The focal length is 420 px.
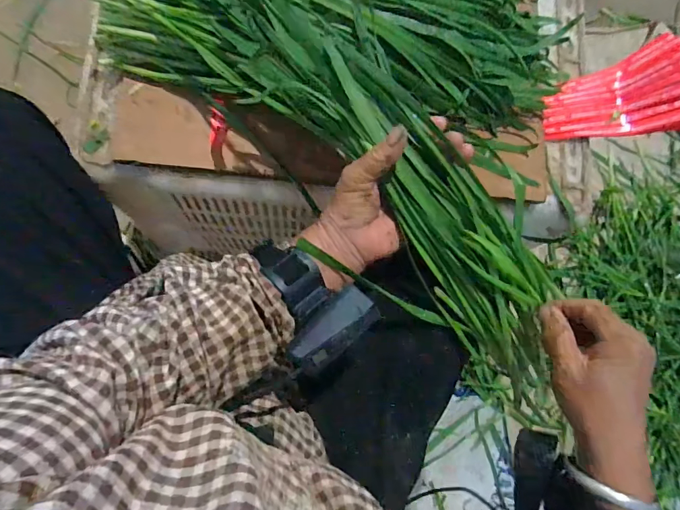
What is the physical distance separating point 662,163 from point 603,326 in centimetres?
85.0

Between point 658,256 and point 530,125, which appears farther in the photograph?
point 658,256

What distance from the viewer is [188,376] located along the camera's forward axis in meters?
0.281

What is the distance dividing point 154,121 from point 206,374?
284 mm

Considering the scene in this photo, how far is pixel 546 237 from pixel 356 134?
12.12 inches

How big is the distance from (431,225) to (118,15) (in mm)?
352

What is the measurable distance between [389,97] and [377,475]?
35.2 cm

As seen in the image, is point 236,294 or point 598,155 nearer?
point 236,294

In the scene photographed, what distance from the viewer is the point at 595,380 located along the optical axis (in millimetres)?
286

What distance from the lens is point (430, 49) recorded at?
0.420 meters

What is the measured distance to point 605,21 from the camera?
99.9cm

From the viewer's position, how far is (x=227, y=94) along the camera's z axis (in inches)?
16.72

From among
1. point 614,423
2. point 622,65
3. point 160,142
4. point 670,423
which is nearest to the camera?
point 614,423

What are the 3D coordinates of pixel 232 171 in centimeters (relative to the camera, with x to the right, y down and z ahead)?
(-11.1, -8.6, 44.3)

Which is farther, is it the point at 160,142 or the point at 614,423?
the point at 160,142

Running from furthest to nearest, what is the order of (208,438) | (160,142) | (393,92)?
(160,142) > (393,92) > (208,438)

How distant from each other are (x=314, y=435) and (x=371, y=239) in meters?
0.181

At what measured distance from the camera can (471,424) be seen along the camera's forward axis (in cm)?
78.0

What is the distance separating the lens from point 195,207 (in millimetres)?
499

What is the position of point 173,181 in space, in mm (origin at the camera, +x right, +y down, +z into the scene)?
(-174, -78, 453)

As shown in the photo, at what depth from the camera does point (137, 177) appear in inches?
17.77

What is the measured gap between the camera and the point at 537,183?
18.18 inches

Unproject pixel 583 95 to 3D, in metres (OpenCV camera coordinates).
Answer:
(0.296, -0.194, 0.498)
